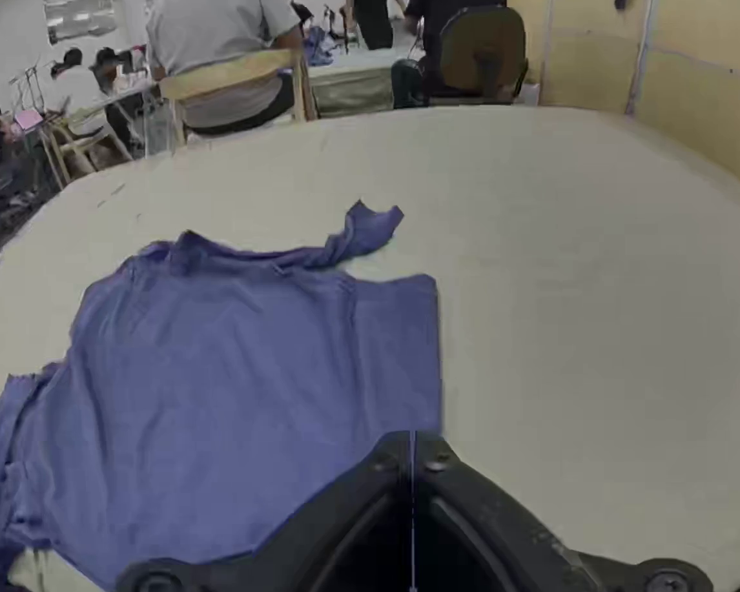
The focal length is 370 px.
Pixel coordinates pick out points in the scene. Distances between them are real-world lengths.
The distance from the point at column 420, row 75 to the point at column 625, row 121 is 883mm.
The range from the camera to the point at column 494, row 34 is 1134mm.
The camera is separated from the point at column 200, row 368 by 360mm.
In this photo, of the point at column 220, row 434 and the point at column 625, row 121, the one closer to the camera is the point at column 220, row 434.
